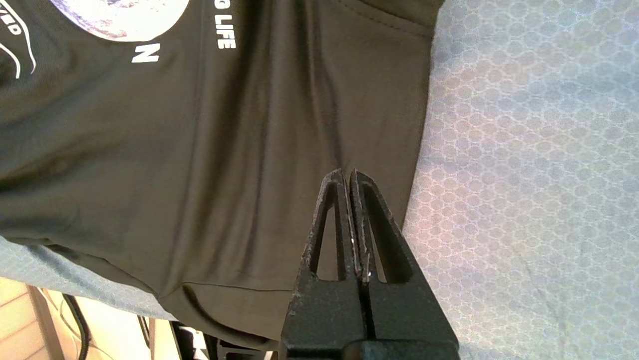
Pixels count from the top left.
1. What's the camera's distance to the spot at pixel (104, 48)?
Roughly 8.3 in from the viewpoint.
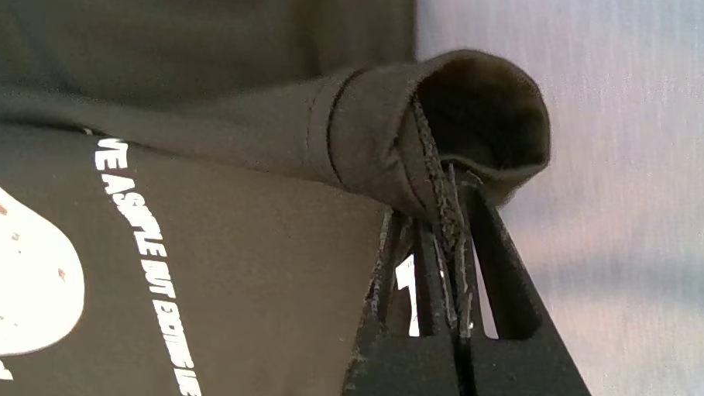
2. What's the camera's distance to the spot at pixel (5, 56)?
Roughly 7.0 in from the viewpoint.
